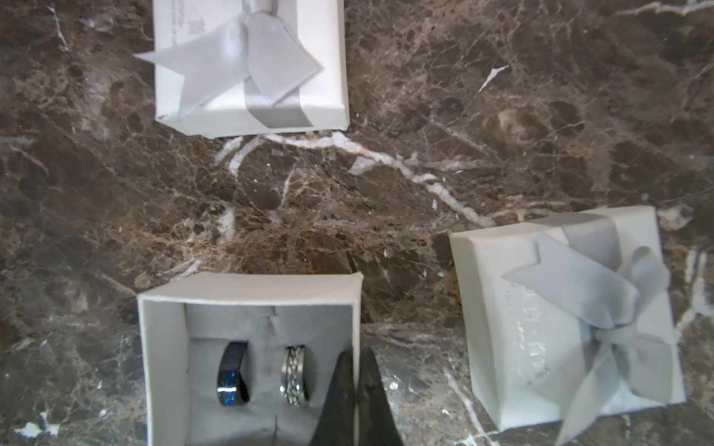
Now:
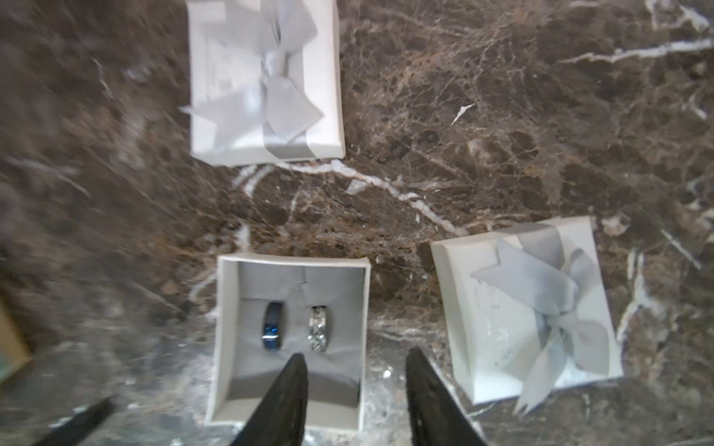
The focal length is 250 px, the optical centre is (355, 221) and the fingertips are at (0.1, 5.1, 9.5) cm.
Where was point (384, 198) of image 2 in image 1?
[395, 180]
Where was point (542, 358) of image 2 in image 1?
[588, 380]
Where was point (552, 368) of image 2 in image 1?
[601, 392]
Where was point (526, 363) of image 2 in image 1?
[566, 385]
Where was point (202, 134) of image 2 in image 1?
[167, 91]
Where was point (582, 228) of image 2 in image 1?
[645, 220]
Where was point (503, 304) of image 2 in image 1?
[542, 312]
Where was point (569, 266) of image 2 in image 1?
[630, 268]
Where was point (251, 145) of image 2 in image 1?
[230, 107]
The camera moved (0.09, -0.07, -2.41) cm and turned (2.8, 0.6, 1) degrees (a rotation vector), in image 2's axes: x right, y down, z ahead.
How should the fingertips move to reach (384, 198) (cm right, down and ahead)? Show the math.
Match in image 1: (395, 180)
Lens distortion: small
Corrected for the turn = (395, 180) rotated by (-2.8, -0.6, -1) degrees = (391, 192)
Shift in x = 391 − 384 = 7 px, too small to triangulate
Estimated depth ≈ 15.2 cm
Right of the camera = (x − centre x) × depth / focal length = (384 − 355) × 15.2 / 250 = 1.8 cm
Down from the camera = (y − centre y) × depth / focal length = (198 − 221) × 15.2 / 250 = -1.4 cm
From the fingertips = (right, down, depth) − fingertips = (1.8, -1.4, 15.2) − (0.1, 5.1, 9.5) = (1.7, -6.5, 5.7) cm
If I closed now, would that point be between the fingertips? no
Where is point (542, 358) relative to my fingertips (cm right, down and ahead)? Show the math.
Match in image 1: (588, 380)
Lens distortion: small
Corrected for the turn = (588, 380) rotated by (-2.8, -0.6, -1) degrees = (594, 392)
Shift in x = 594 − 542 = 52 px
Pixels from centre = 594 − 355 = 239 px
Depth = (focal length × move right − pixels from centre × move ahead) / shift = (250 × 0.09 − 239 × (-2.41)) / 52 = (22.5 − (-575.99)) / 52 = 598.49 / 52 = 11.5 cm
Right of the camera ≈ 8.6 cm
Down from the camera ≈ 5.9 cm
From the fingertips = (right, down, depth) − fingertips = (8.6, 5.9, 11.5) − (0.1, 5.1, 9.5) = (8.5, 0.8, 2.0) cm
If I closed now, would that point be between the fingertips? no
